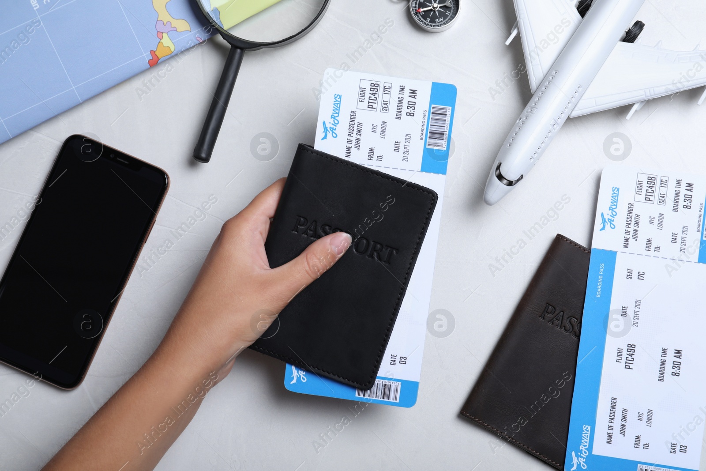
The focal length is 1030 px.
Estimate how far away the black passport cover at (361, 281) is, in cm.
64.1
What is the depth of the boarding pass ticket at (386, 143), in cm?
66.2
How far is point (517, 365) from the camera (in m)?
0.681
